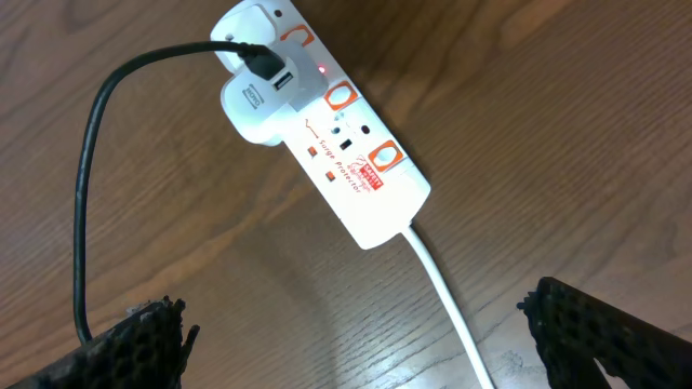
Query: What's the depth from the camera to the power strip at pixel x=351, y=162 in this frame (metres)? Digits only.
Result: 0.248
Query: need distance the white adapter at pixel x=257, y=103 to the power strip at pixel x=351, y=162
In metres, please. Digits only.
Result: 0.075
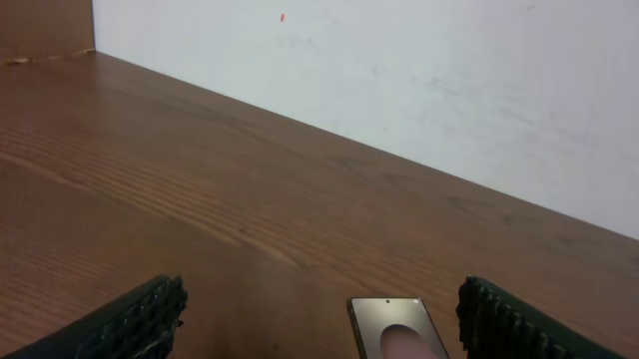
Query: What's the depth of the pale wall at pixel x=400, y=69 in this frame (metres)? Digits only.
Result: 0.548
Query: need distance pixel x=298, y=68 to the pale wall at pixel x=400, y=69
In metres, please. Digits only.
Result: 0.178
